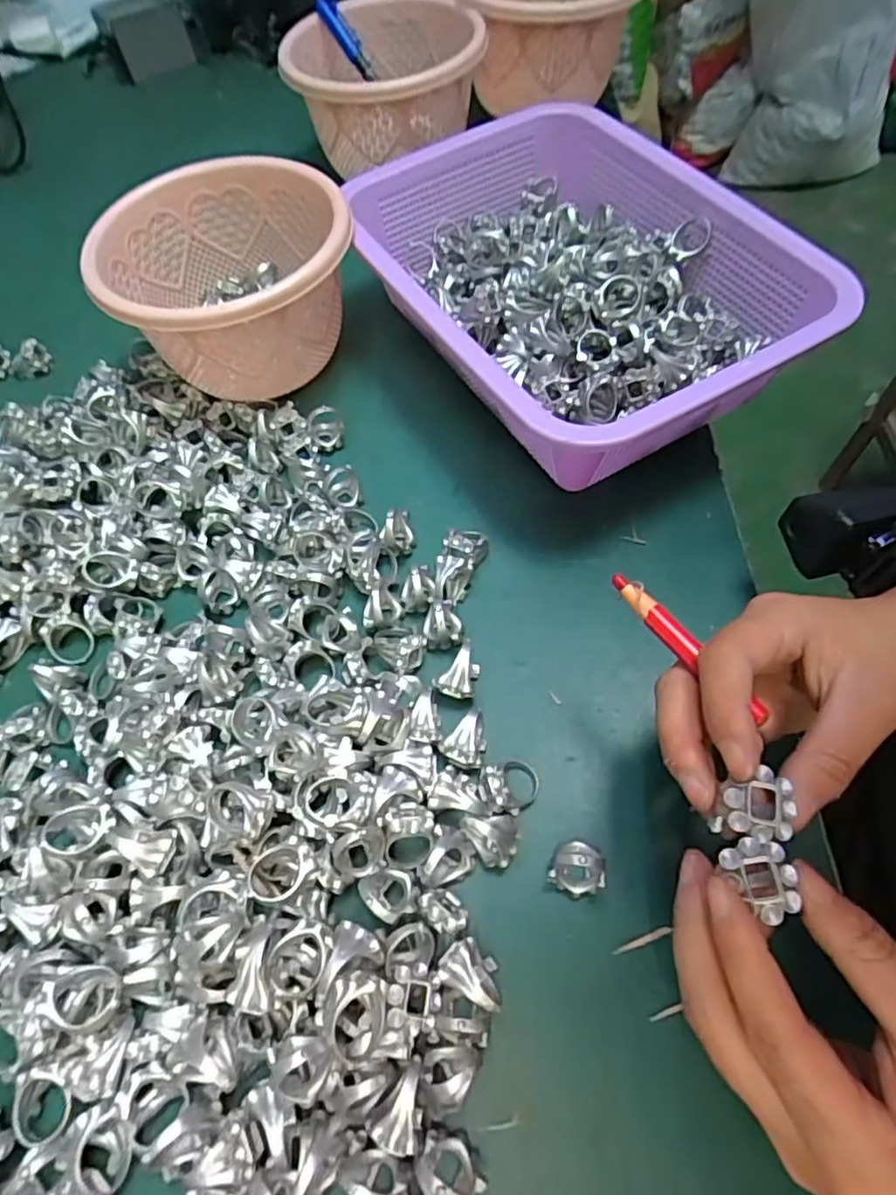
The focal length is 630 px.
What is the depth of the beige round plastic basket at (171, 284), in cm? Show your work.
Endpoints: (81, 248), (350, 248)
Actual size ≈ 16.6 cm
Size in pixels = 350 - 81 = 269 px
Depth = focal length · actual size / size in pixels = 630 · 16.6 / 269 = 38.9 cm
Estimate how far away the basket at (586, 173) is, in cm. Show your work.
Endpoints: (477, 127), (733, 409)
Actual size ≈ 23.0 cm
Size in pixels = √((733 - 477)² + (409 - 127)²) = 381 px
Depth = focal length · actual size / size in pixels = 630 · 23.0 / 381 = 38.0 cm
